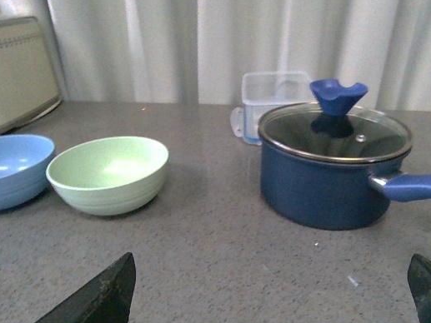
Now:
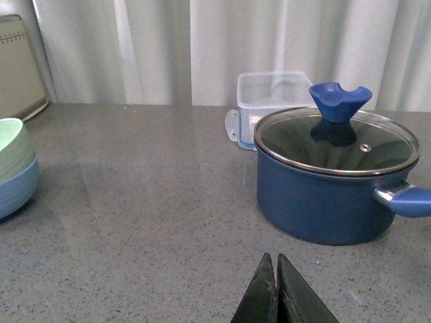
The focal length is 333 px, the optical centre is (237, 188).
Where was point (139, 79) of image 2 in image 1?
[148, 78]
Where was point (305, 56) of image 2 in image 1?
[308, 56]
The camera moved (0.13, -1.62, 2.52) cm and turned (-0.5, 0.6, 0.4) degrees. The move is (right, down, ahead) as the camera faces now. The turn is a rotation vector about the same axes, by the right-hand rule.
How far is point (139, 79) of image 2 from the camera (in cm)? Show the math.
Match in image 1: (148, 78)
Lens distortion: small
Corrected for the turn = (148, 78) rotated by (0.5, -0.6, -0.4) degrees = (143, 75)
Disparity in x = 143 - 139 = 4 px, too small to triangulate
Depth: about 69.5 cm
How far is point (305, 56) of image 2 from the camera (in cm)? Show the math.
Match in image 1: (308, 56)
Lens distortion: small
Corrected for the turn = (308, 56) rotated by (0.5, -0.6, -0.4) degrees = (304, 52)
Disparity in y = 52 - 56 = -4 px, too small to triangulate
Depth: about 64.8 cm
